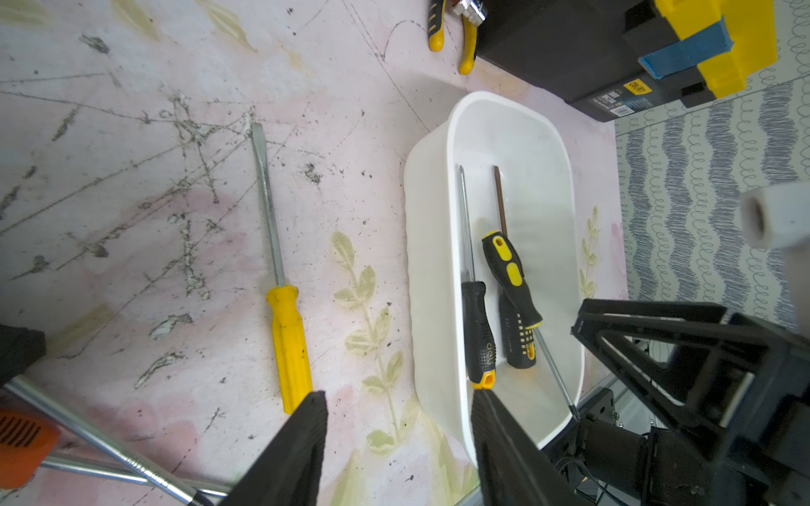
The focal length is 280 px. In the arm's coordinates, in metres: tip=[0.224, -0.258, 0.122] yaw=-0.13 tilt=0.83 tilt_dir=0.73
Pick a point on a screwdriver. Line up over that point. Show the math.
Screwdriver: at (288, 325)
Where the gripper would land: (310, 353)
Offset right in the image ≈ -0.014 m
Offset up in the image ≈ 0.016 m
Image right, in the arm's axes = (cos(yaw), sin(yaw)) = (cos(-0.13), sin(-0.13)) = (0.992, -0.130)
Image up, in the arm's axes = (-sin(yaw), cos(yaw)) = (0.130, 0.992)
Move = offset right * image right + offset up * image up = -0.014 * (0.992, -0.130) + 0.016 * (0.130, 0.992) = (-0.012, 0.018) m
Goal = tip + move = (0.224, -0.258) + (-0.012, 0.018) = (0.212, -0.240) m
Length of the move = sqrt((-0.012)^2 + 0.018^2) = 0.022 m
Lined up before moving (within 0.02 m)? 0.022 >= 0.02, so no
